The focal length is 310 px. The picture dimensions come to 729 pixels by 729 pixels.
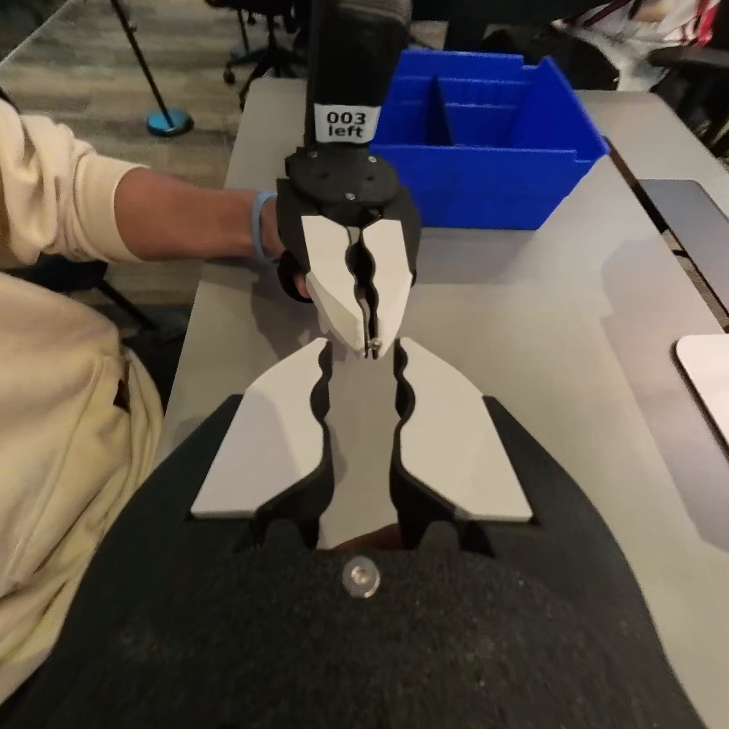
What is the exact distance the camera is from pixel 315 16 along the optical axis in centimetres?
13.9

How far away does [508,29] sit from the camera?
73.6cm

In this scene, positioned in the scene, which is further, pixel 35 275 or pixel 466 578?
pixel 35 275

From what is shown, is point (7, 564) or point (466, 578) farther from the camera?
point (7, 564)

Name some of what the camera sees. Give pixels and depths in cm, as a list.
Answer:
- blue plastic bin (493, 173): 32.2 cm

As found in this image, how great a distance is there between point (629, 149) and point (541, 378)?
1.591 ft

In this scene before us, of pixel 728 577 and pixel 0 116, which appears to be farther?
pixel 0 116

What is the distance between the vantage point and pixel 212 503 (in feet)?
0.209

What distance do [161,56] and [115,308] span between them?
212.7 centimetres

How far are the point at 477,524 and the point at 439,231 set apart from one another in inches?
15.51

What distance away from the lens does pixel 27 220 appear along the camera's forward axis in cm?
28.8

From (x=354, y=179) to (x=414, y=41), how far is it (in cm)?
71.2

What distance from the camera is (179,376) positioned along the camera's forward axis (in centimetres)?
28.5

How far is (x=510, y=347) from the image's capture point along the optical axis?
1.042 ft

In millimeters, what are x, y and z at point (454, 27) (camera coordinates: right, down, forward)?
(169, -633, 574)

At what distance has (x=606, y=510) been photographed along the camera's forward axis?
0.252 meters

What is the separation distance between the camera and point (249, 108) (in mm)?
496

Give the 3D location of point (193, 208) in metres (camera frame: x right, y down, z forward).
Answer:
(-0.173, -0.158, 0.310)
